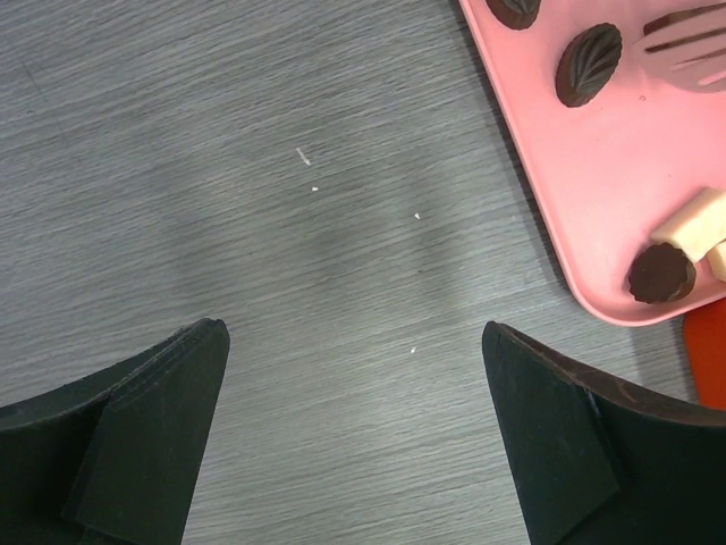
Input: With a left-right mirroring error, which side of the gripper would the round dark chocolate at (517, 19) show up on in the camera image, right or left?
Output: left
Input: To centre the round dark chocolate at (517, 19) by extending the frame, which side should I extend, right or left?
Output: right
